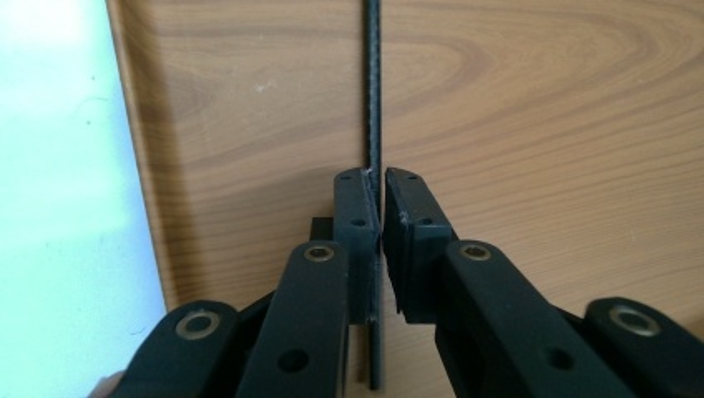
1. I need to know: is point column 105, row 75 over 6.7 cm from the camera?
yes
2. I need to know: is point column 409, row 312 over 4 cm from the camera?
yes
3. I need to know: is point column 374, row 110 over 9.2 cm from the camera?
yes
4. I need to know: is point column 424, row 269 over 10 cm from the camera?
no
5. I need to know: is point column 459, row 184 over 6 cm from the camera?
yes
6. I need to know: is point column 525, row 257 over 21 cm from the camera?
no
